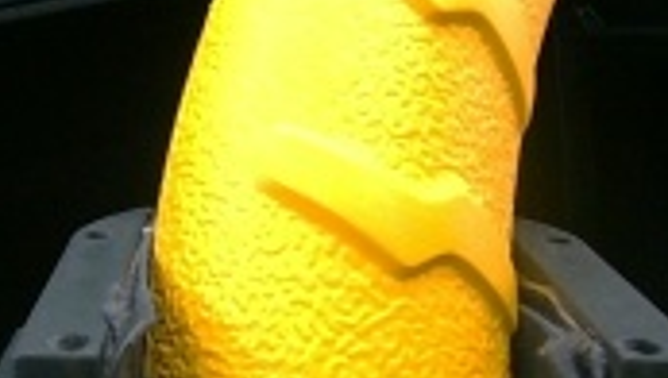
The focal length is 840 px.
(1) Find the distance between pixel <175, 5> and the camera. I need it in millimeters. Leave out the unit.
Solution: 1182
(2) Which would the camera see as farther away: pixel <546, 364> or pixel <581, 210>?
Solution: pixel <581, 210>
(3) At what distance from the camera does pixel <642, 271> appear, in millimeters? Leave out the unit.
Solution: 1508
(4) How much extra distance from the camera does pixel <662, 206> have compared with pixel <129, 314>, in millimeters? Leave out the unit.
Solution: 1368
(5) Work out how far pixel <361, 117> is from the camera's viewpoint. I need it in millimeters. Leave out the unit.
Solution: 80
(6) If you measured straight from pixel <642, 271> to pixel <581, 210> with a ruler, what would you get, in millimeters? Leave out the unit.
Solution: 149
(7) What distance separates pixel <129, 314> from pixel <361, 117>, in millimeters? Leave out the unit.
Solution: 29
